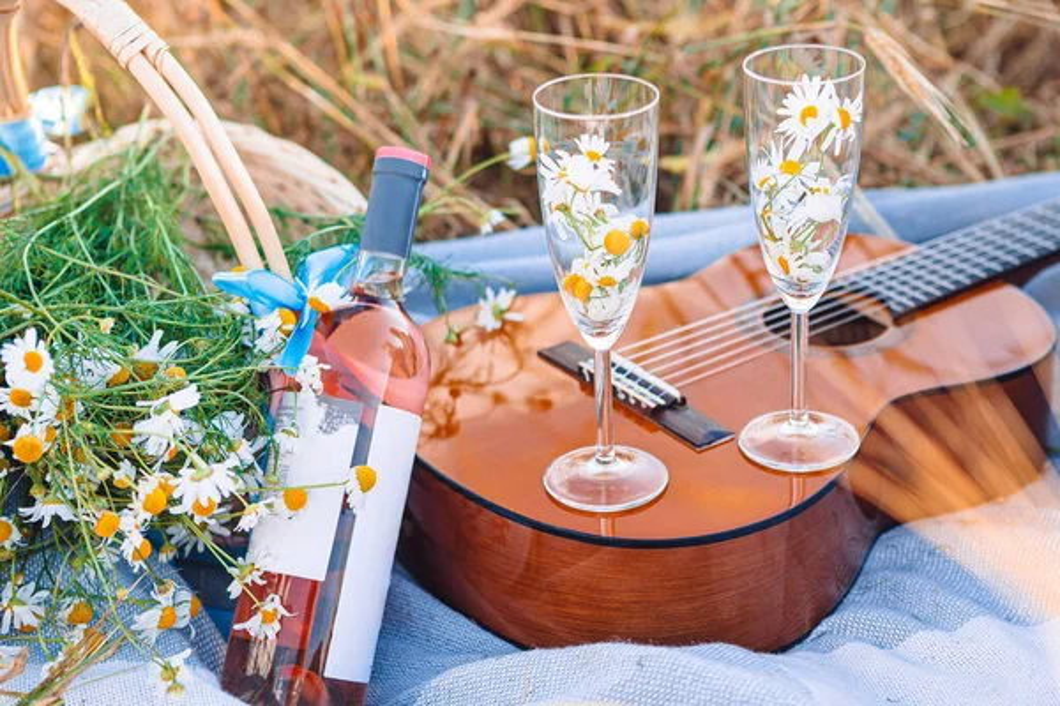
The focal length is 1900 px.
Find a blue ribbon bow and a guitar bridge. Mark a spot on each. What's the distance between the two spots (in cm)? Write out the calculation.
Blue ribbon bow: at (292, 293), depth ≈ 95.9 cm
Guitar bridge: at (643, 396), depth ≈ 107.7 cm
Difference across the image ≈ 19.2 cm
Depth difference = 107.7 − 95.9 = 11.8 cm
Distance = √(difference across the image² + depth difference²) = √(19.2² + 11.8²) = 22.5 cm
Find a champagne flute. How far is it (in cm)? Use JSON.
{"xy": [598, 255], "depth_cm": 92.2}
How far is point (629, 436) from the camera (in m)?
1.057
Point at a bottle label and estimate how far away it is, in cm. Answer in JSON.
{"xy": [371, 546], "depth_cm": 95.3}
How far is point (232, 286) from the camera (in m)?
0.969
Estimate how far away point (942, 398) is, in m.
1.095
